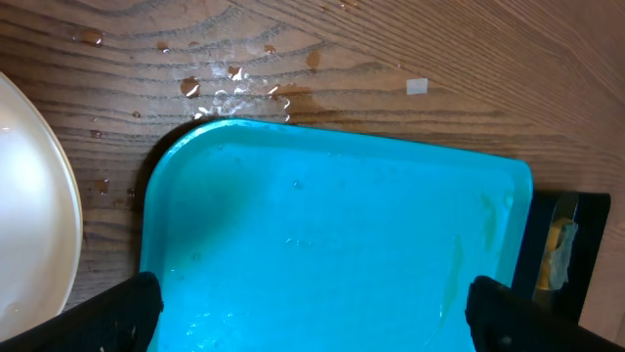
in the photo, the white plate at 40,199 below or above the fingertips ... Above
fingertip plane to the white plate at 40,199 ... 0.051 metres
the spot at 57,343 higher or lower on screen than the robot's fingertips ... Lower
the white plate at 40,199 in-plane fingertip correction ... Left 0.123 metres, then up 0.000 metres
